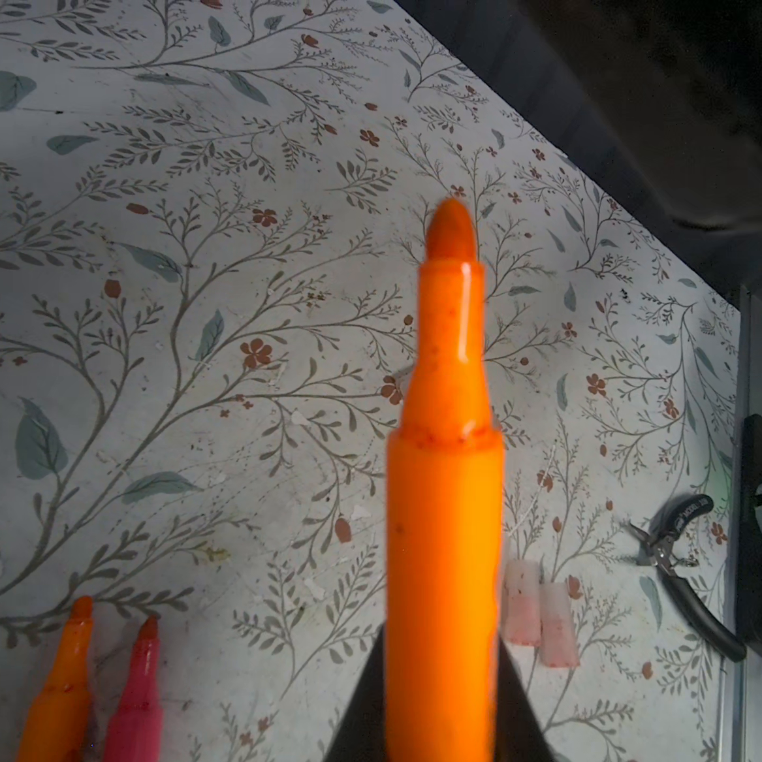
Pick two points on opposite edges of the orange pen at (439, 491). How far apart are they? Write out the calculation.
Real span ≈ 1.4 cm
Edge pixels: (387, 490), (502, 493)
Apparent span = sqrt((502 - 387)^2 + (493 - 490)^2) = 115 px
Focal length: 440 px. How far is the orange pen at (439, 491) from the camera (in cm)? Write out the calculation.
Depth = focal length * real span / apparent span = 440 * 1.4 / 115 = 5.4 cm
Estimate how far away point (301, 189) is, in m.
0.288
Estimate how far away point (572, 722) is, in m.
0.211
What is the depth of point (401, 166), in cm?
34.4
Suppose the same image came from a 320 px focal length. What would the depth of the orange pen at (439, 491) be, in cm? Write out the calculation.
Depth = focal length * real span / apparent span = 320 * 1.4 / 115 = 3.9 cm
